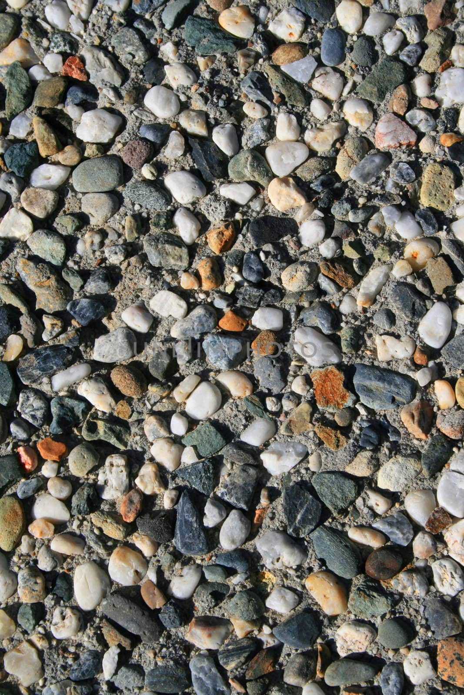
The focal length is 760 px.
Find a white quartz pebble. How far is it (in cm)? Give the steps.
Position in the image: (90, 585)
Edge pixels: (89, 610), (91, 561)
Apparent size = sqrt((91 - 89)**2 + (610 - 561)**2) = 49 px
Physical size ~ 2.2 cm
Depth = focal length * physical size / apparent size = 760 * 2.2 / 49 = 34.1 cm
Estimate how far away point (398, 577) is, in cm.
33.0
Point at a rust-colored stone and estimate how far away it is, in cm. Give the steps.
Position in the image: (330, 388)
Edge pixels: (319, 369), (341, 408)
Apparent size = sqrt((341 - 319)**2 + (408 - 369)**2) = 45 px
Physical size ~ 2.0 cm
Depth = focal length * physical size / apparent size = 760 * 2.0 / 45 = 33.8 cm
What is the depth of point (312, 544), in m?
0.34
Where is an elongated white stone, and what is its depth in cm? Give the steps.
Position in the image: (435, 325)
Edge pixels: (430, 346), (443, 302)
Apparent size = sqrt((443 - 430)**2 + (346 - 302)**2) = 46 px
Physical size ~ 2.1 cm
Depth = focal length * physical size / apparent size = 760 * 2.1 / 46 = 34.7 cm
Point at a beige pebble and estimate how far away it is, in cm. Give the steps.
Position in the image: (327, 592)
Edge pixels: (312, 573), (344, 612)
Apparent size = sqrt((344 - 312)**2 + (612 - 573)**2) = 50 px
Physical size ~ 2.2 cm
Depth = focal length * physical size / apparent size = 760 * 2.2 / 50 = 33.4 cm
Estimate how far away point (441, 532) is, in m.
0.33
